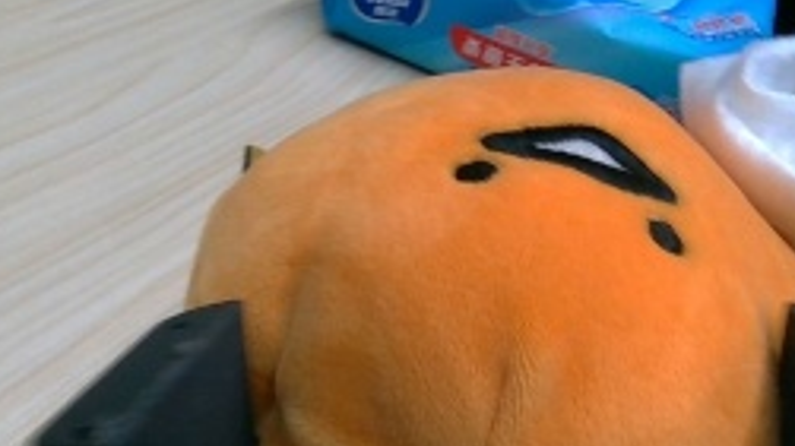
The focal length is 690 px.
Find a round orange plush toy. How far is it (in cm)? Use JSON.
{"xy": [511, 276], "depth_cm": 8.0}
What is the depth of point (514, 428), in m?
0.075
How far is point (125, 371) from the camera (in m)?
0.071
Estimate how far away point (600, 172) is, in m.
0.092
